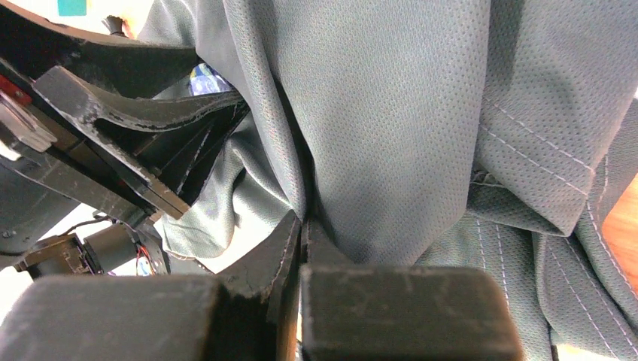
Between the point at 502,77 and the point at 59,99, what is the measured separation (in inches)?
5.12

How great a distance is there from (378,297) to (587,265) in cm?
12.3

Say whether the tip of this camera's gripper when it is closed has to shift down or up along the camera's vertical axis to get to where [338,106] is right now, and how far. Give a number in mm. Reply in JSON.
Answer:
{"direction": "up", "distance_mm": 43}

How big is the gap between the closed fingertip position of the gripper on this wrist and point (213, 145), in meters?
0.078

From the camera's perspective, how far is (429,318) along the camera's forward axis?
31 millimetres

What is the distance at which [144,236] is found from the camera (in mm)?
479

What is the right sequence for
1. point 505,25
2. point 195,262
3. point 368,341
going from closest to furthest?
point 368,341
point 505,25
point 195,262

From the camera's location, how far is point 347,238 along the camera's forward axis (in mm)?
124

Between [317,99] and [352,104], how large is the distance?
13 millimetres

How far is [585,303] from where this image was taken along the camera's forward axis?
0.369 feet

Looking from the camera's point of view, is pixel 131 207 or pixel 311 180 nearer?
pixel 311 180

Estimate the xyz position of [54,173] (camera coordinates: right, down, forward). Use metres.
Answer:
(-0.094, -0.002, 0.115)

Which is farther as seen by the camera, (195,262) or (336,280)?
(195,262)

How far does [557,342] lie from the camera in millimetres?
129

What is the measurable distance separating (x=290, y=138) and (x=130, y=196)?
0.305 feet

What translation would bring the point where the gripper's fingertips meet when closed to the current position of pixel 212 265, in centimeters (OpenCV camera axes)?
(-10.1, 7.2, 18.5)

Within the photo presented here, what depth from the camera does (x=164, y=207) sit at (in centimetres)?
17.1

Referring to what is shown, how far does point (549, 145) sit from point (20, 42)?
19.0 cm

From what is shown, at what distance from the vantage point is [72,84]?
0.101 meters

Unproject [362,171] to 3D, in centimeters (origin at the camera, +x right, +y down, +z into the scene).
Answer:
(1.6, -0.3, 11.2)

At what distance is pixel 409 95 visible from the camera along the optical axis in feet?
0.312

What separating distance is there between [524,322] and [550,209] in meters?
0.069

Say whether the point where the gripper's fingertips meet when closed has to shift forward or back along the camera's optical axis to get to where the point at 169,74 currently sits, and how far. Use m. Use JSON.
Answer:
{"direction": "forward", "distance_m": 0.046}

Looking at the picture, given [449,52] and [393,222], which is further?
[393,222]

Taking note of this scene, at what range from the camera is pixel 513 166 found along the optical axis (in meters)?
0.088

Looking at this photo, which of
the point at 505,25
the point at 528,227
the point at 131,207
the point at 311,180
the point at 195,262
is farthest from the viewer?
the point at 195,262

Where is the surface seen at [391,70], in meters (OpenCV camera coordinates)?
(0.023, -0.033, 0.097)
